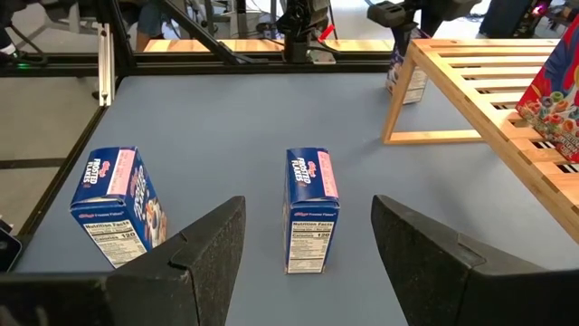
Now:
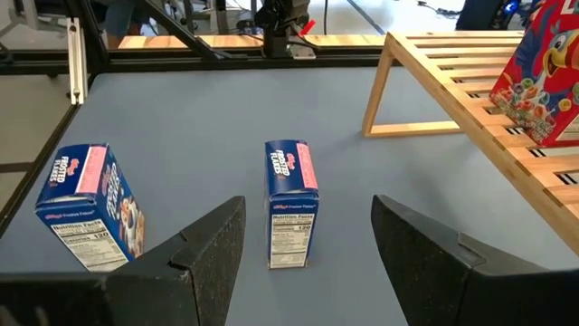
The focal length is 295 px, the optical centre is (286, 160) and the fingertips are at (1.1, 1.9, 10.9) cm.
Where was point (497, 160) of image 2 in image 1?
[521, 174]
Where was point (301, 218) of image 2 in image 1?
[321, 226]
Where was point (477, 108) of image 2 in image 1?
[502, 120]
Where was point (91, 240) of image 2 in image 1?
[119, 239]
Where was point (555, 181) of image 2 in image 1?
out of view
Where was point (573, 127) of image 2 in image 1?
out of view
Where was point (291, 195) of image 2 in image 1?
[312, 203]
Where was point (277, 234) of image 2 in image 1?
[296, 240]
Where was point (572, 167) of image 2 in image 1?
out of view
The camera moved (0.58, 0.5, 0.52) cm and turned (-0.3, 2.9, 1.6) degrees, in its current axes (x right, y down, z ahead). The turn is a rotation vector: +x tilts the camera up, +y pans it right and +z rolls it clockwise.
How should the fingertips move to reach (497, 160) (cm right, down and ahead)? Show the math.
Same point in image 1: (521, 174)
Lens distortion: small
Corrected for the turn = (521, 174) rotated by (0.3, -2.9, -1.6) degrees = (498, 166)
Shift in y = 166 - 160 = 6 px, too small to triangulate
Depth ~ 23.0 cm
Right of the camera ~ 16.7 cm
Down from the camera ~ 0.0 cm
Offset = (right, down, depth) - fingertips = (16.7, 0.0, 23.0) - (1.1, 1.9, 10.9) = (15.6, -1.9, 12.1) cm
Between the fingers? no
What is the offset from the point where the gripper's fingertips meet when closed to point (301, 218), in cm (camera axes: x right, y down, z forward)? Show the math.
Same point in image 1: (321, 226)
Lens distortion: small
Corrected for the turn = (321, 226) rotated by (0.3, -2.9, -1.6) degrees = (308, 223)
Shift in x = 308 - 301 = 7 px, too small to triangulate
Depth ~ 25.5 cm
Right of the camera = (x - centre x) * depth / focal length = (301 - 286) * 25.5 / 295 = 1.3 cm
Down from the camera = (y - centre y) * depth / focal length = (218 - 160) * 25.5 / 295 = 5.0 cm
Offset = (right, down, depth) - fingertips = (1.3, 5.0, 25.5) - (1.1, 1.9, 10.9) = (0.2, 3.1, 14.6) cm
Between the fingers? no
